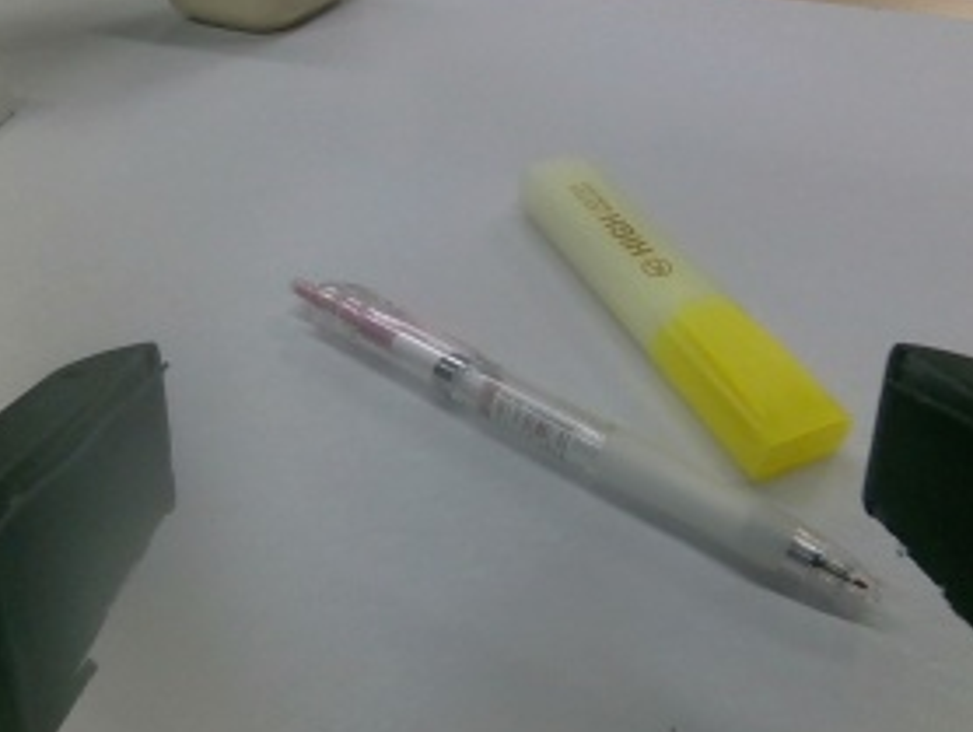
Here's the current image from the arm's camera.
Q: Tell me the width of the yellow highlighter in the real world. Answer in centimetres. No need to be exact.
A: 2cm.
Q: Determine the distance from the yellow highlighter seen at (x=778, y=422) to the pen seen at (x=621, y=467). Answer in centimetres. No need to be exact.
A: 3cm.
